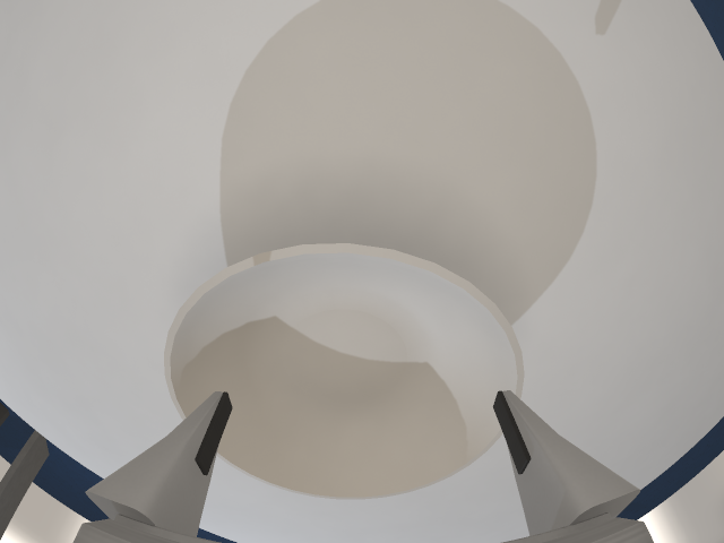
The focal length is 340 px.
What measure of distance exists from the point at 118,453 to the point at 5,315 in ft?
0.52

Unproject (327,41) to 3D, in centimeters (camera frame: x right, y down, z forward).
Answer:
(-1.3, -8.4, 10.5)

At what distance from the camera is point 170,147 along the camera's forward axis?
12.1 cm

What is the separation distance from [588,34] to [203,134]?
167 millimetres

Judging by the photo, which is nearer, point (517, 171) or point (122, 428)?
point (517, 171)

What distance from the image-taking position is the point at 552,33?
0.10 m

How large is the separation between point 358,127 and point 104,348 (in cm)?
19.7

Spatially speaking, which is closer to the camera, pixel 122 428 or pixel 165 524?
pixel 165 524

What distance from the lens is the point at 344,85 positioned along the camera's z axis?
11.3 centimetres

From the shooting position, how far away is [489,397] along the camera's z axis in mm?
143

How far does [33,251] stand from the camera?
14.1 centimetres

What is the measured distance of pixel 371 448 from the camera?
177 mm

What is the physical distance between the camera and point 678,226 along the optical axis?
0.440 feet

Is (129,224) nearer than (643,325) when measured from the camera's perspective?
Yes

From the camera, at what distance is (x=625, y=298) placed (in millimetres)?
154

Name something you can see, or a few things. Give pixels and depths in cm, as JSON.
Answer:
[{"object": "bowl", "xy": [345, 369], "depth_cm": 16.5}]

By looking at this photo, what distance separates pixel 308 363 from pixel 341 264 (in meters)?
0.07

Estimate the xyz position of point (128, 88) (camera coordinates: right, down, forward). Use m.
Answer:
(-0.100, -0.078, 0.108)
